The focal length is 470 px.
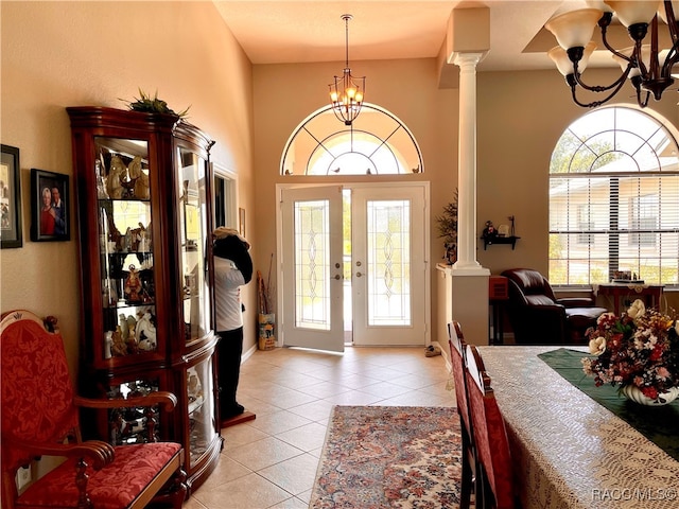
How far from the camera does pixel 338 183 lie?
19.7ft

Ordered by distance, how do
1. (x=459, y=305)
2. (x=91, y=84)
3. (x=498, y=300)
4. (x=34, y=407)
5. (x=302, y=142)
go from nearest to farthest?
(x=34, y=407)
(x=91, y=84)
(x=459, y=305)
(x=498, y=300)
(x=302, y=142)

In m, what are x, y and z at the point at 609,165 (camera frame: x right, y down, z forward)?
(3.64, -1.19, 6.38)

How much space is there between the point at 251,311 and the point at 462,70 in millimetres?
3570

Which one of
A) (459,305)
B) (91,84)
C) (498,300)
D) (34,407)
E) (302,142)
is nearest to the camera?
(34,407)

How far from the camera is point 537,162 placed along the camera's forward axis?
622cm

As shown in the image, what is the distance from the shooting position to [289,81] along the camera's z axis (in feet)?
19.8

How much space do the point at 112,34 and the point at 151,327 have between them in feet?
5.60

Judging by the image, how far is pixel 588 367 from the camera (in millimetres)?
1937

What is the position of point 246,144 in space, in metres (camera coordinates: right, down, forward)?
(-1.13, -1.34, 5.76)

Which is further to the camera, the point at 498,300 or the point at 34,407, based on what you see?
the point at 498,300

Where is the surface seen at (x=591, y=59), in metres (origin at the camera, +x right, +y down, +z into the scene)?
(3.10, -2.40, 5.82)

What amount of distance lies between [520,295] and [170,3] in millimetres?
4519

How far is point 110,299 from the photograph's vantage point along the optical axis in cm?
239

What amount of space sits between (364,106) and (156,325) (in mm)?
4281

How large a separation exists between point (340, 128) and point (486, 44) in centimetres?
420

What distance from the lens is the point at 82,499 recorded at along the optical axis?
1659 millimetres

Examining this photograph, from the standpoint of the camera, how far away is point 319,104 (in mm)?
6020

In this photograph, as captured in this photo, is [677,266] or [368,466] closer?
[368,466]

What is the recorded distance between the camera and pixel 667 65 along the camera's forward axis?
227 cm

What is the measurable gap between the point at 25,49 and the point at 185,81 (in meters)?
1.87

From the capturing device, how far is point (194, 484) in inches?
105

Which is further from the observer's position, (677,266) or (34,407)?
(677,266)
